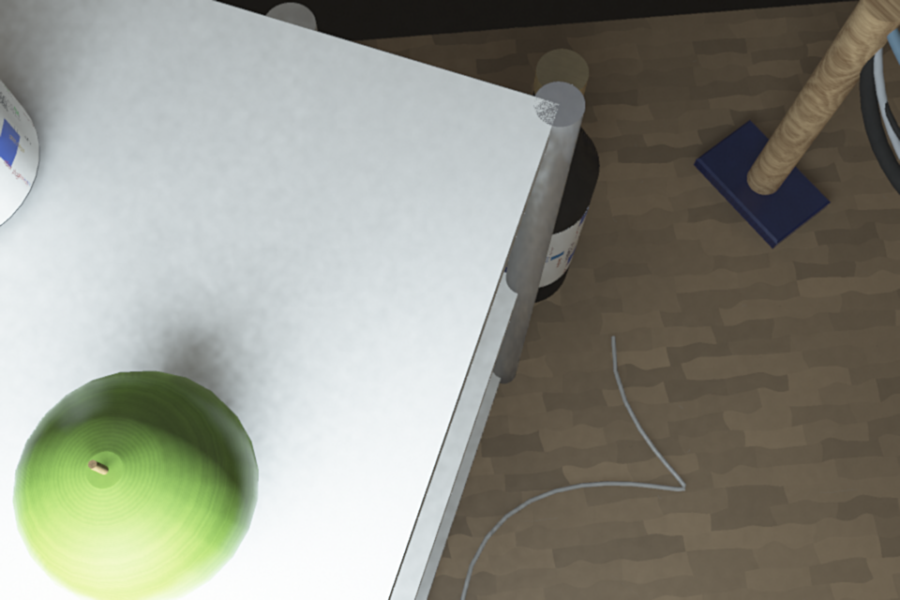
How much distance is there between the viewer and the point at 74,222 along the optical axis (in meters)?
0.384

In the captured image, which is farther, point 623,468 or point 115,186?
point 623,468

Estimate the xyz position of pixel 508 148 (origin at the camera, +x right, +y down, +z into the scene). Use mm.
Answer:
(24, -61, 394)

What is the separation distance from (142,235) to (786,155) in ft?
1.839

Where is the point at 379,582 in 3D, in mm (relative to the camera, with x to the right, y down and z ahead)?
(-25, 98, 340)

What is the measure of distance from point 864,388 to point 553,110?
1.723 ft

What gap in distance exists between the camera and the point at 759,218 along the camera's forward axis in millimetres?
837

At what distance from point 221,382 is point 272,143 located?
10.0 cm

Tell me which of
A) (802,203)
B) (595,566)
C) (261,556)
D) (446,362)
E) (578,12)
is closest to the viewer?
(261,556)

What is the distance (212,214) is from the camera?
1.262ft

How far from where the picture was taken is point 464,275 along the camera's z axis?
37.7 centimetres

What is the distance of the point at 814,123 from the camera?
727mm

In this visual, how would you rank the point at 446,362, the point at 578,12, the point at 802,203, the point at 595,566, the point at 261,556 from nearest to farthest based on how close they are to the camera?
the point at 261,556 < the point at 446,362 < the point at 595,566 < the point at 802,203 < the point at 578,12

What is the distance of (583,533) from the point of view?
0.766 meters

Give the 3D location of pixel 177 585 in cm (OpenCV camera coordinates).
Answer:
(-8.2, 8.6, 29.6)

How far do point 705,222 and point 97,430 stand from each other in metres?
0.660

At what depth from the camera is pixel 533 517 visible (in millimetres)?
771

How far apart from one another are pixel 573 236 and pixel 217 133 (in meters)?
0.369

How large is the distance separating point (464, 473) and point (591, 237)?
23.5 cm

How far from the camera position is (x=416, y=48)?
90.9 centimetres

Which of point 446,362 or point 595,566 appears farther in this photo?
point 595,566

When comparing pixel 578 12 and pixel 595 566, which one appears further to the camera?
pixel 578 12

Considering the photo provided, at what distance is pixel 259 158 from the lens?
1.288 feet
